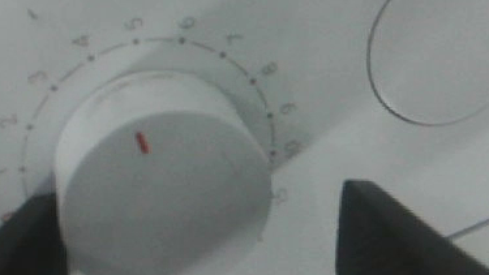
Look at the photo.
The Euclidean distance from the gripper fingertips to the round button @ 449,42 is 65mm.
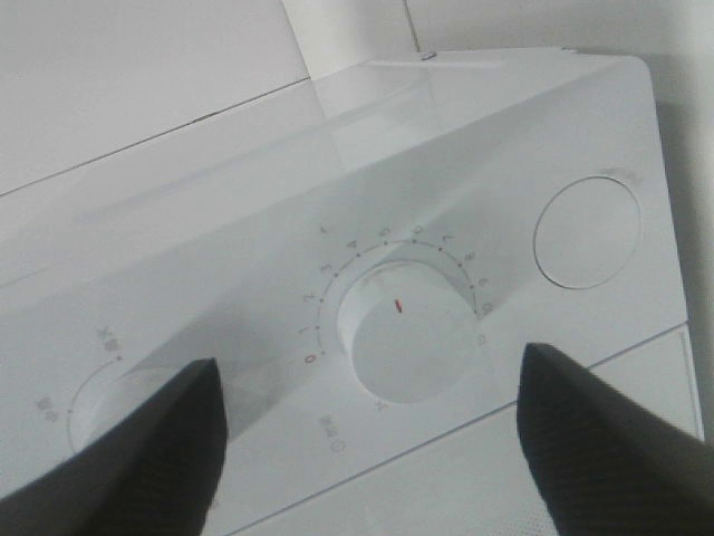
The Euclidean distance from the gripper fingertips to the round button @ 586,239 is 92mm.
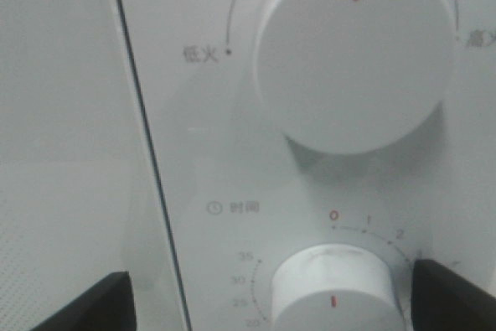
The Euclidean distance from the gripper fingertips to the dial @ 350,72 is 69mm.
